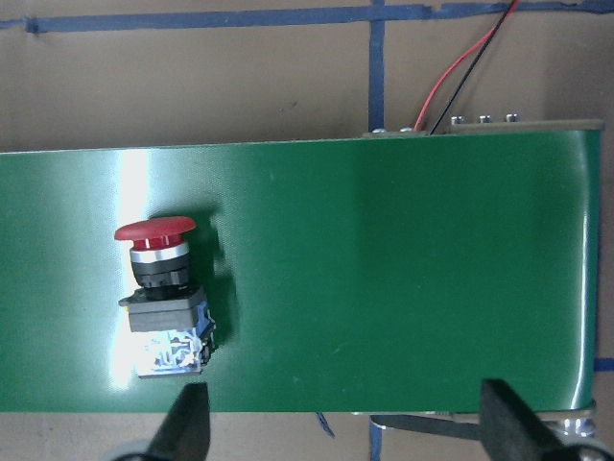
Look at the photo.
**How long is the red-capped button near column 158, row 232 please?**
37 millimeters

